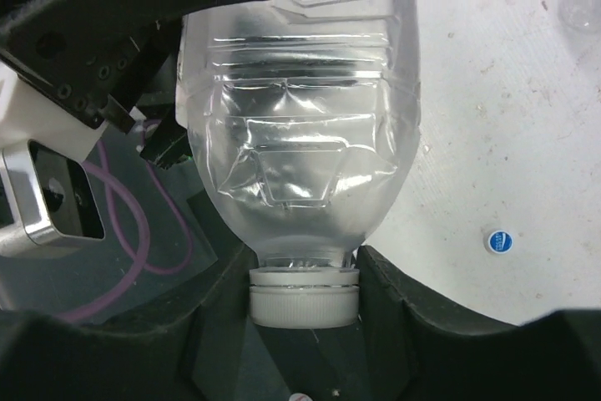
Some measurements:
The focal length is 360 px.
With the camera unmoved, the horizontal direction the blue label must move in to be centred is left.
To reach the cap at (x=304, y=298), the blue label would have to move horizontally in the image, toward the left.
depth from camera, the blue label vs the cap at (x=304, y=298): farther
